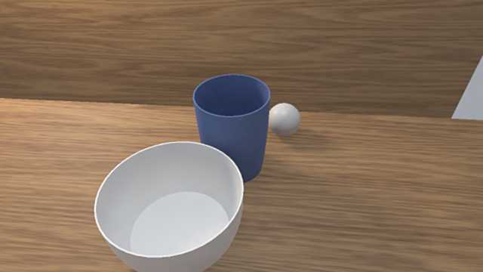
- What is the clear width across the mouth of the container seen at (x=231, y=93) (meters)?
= 0.10
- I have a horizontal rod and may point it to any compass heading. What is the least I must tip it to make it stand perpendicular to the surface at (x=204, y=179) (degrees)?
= 20
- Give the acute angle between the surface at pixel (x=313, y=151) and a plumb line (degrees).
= 90
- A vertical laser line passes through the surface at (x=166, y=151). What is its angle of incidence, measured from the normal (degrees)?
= 88
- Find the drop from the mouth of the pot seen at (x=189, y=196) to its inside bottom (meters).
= 0.08
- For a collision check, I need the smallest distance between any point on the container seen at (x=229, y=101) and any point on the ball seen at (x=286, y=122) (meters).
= 0.04
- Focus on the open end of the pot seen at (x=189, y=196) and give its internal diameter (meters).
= 0.16
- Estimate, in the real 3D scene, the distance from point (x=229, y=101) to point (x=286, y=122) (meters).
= 0.10
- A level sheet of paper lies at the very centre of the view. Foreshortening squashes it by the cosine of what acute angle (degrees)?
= 50
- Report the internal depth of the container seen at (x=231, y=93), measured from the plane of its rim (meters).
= 0.13
